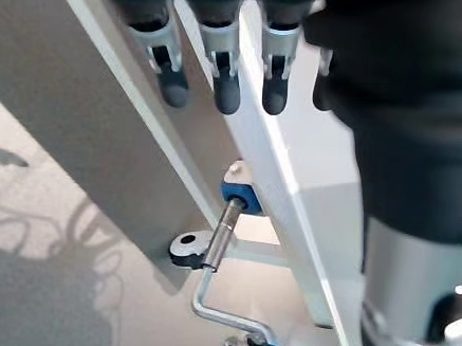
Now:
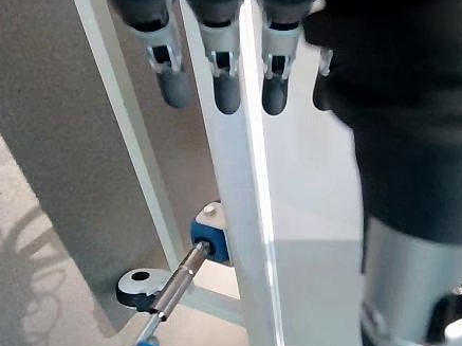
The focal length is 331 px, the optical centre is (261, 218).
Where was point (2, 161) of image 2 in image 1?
[41, 160]
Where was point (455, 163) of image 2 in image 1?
on the gripper
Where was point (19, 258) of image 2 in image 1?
[80, 243]
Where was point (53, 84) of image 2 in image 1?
[63, 77]
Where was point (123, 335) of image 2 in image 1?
[184, 291]
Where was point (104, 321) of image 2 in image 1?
[165, 282]
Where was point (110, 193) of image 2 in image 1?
[141, 169]
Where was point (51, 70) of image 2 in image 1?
[58, 64]
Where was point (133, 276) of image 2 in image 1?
[182, 240]
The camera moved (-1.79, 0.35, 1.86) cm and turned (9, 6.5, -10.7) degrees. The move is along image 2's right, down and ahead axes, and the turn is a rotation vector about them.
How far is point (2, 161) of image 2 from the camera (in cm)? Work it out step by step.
Match in image 1: (41, 160)
Lens distortion: small
Without the rotation = (41, 160) rotated by (-9, -6.5, 10.7) degrees = (0, 164)
Disparity in y = 164 - 161 = 3 px, too small to triangulate
Estimated depth: about 47.9 cm
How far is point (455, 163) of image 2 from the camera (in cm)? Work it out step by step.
Match in image 1: it moves with the camera, so can't triangulate
Estimated depth: about 5.4 cm
